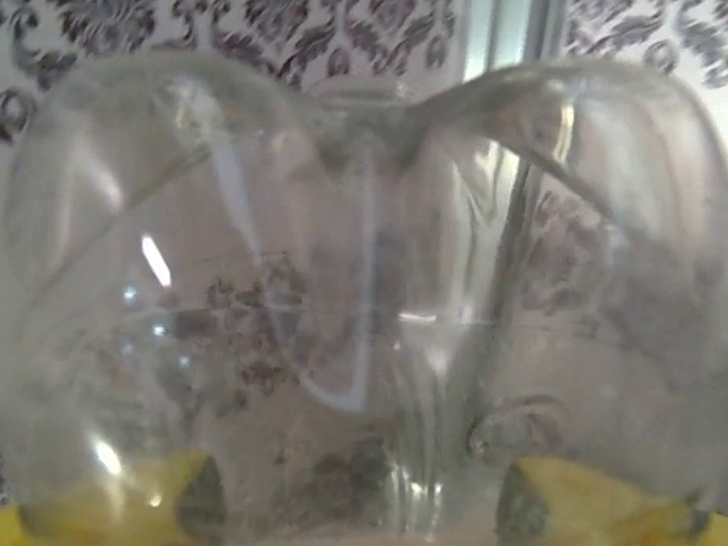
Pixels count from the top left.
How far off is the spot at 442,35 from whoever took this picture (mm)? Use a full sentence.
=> The distance from the camera to the spot at 442,35 is 275 millimetres.
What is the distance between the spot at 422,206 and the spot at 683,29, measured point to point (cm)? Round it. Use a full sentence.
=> Going straight from the spot at 422,206 to the spot at 683,29 covers 13 centimetres.
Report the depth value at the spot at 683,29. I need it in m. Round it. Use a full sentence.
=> The z-distance from the camera to the spot at 683,29 is 0.25 metres.
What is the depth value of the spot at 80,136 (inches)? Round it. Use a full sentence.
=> Seen from the camera, the spot at 80,136 lies at a depth of 7 inches.
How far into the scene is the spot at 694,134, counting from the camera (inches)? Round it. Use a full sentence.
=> Along the camera's viewing axis, the spot at 694,134 is 10 inches out.
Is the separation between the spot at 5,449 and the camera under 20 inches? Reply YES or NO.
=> YES.
